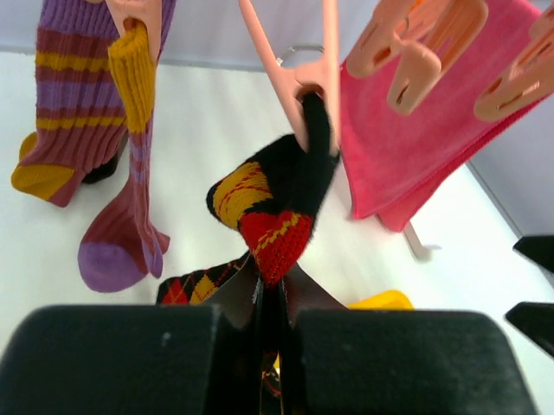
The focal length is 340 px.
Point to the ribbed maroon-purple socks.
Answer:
(82, 96)

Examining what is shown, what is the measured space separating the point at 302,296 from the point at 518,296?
0.58 meters

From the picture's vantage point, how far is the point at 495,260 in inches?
21.71

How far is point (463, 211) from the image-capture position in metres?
0.59

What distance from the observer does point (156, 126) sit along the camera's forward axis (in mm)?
457

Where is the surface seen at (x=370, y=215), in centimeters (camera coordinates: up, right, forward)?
(-0.9, 12.9, 47.3)

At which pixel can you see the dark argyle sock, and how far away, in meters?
(269, 208), 0.103 meters

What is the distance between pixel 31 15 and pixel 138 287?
38.5 centimetres

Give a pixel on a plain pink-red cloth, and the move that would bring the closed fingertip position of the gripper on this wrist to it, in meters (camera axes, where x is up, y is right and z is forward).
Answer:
(433,147), offset (0.095, 0.196, 0.271)

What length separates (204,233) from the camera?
39.7 centimetres

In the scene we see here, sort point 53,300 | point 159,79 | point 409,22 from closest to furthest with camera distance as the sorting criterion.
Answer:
point 409,22, point 53,300, point 159,79

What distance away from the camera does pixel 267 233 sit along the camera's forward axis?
97mm

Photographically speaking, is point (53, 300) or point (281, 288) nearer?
point (281, 288)

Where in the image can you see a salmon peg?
(312, 78)

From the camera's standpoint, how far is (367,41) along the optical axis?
0.16 m

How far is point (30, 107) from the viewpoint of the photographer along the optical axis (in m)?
0.41

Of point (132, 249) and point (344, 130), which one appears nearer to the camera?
point (132, 249)

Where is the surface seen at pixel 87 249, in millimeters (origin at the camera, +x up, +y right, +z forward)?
(-40, -189, 335)

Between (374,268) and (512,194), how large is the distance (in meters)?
0.45

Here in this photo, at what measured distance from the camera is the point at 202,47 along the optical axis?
55.9cm

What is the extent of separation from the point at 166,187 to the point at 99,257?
0.12 metres
